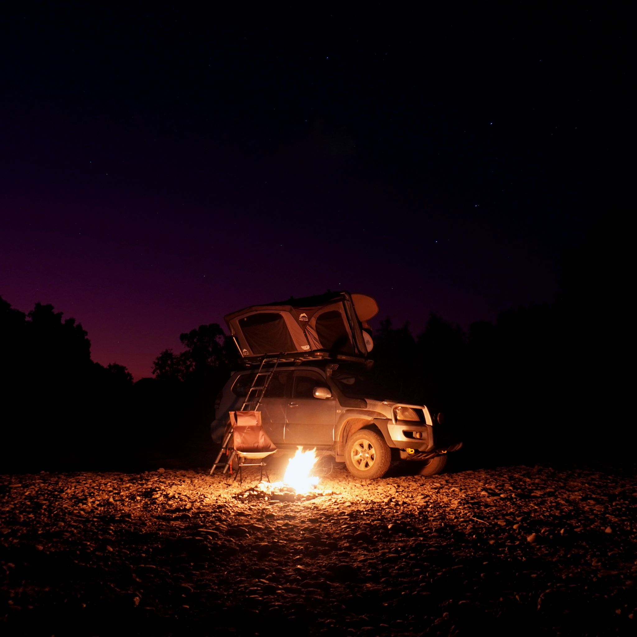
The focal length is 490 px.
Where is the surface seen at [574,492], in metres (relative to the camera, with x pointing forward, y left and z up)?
(6.21, -3.24, -2.20)

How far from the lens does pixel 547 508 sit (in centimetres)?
539

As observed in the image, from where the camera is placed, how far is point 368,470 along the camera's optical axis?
735 cm

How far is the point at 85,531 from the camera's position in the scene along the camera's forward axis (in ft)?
14.5

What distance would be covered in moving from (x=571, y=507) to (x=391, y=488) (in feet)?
7.33

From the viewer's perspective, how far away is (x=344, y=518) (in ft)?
16.8

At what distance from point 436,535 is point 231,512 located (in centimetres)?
224

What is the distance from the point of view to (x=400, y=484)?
698cm

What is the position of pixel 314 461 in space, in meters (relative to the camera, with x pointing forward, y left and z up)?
(7.54, 0.05, -2.20)

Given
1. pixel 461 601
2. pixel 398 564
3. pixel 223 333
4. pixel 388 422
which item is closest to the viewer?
pixel 461 601

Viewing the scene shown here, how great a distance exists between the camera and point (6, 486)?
630 cm

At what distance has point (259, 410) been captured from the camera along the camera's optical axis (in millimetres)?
8531

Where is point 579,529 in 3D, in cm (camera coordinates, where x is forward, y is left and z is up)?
(452, -240, -195)

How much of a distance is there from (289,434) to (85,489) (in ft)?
10.2

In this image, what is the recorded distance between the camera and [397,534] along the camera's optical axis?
4.52 m

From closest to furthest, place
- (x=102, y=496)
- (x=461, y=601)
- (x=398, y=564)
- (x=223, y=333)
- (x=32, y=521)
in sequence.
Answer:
1. (x=461, y=601)
2. (x=398, y=564)
3. (x=32, y=521)
4. (x=102, y=496)
5. (x=223, y=333)

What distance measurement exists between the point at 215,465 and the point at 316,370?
2.23m

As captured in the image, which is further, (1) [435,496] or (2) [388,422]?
(2) [388,422]

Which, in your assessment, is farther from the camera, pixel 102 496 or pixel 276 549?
pixel 102 496

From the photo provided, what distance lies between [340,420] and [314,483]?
3.94ft

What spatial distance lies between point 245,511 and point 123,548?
1.69 m

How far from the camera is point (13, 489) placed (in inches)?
242
